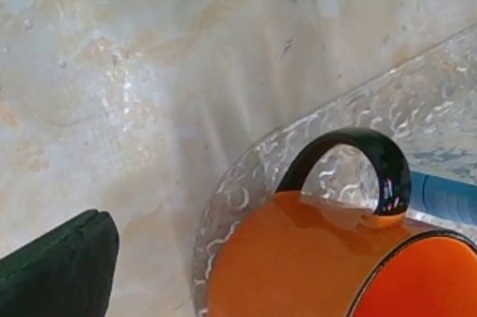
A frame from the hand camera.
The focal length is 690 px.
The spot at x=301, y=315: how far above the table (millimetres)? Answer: About 70 mm.
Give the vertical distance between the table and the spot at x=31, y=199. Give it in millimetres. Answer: About 0 mm.
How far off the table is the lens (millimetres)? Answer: About 243 mm.
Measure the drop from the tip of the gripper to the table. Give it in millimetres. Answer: About 132 mm.
